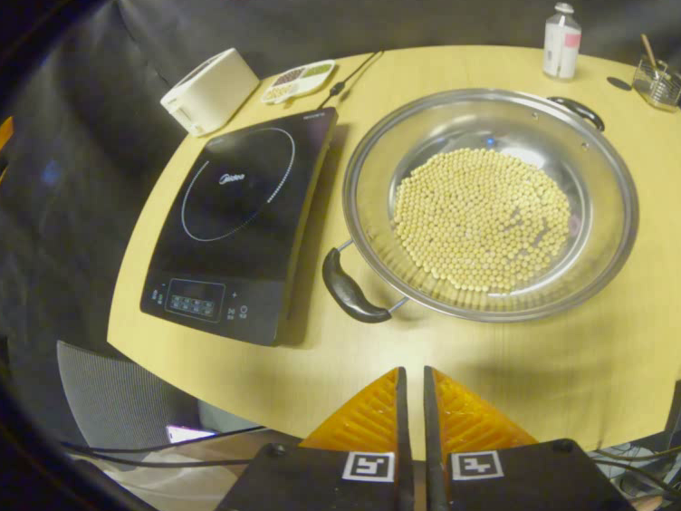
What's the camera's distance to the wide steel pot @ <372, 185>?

approx. 31 cm

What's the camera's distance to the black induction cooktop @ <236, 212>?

approx. 35 cm

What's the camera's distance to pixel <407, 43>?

approx. 49 cm

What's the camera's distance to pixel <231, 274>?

approx. 31 cm

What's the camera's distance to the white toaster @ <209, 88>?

approx. 50 cm

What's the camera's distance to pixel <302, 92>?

approx. 51 cm

